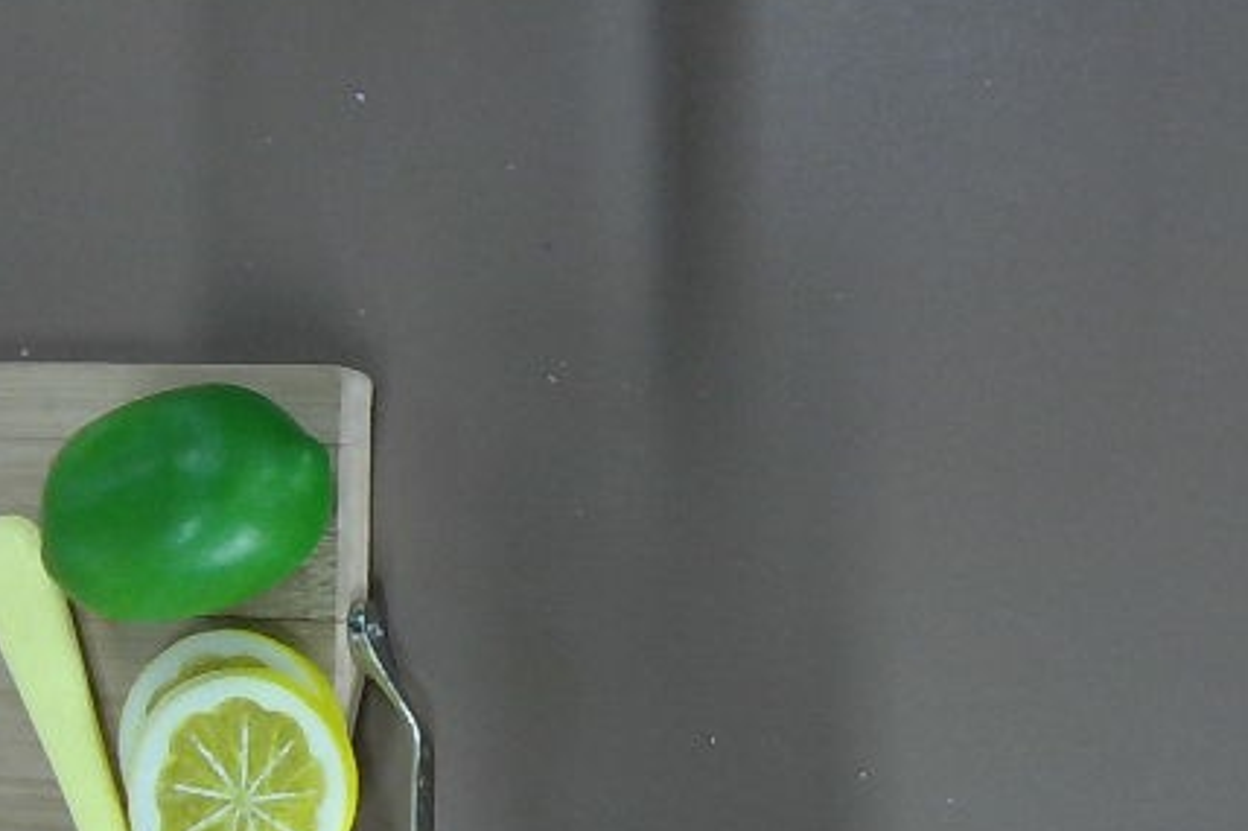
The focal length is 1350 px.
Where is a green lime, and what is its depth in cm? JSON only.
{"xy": [188, 502], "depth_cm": 29.8}
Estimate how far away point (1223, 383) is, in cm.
32.8
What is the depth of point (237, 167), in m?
0.362
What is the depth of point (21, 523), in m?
0.346
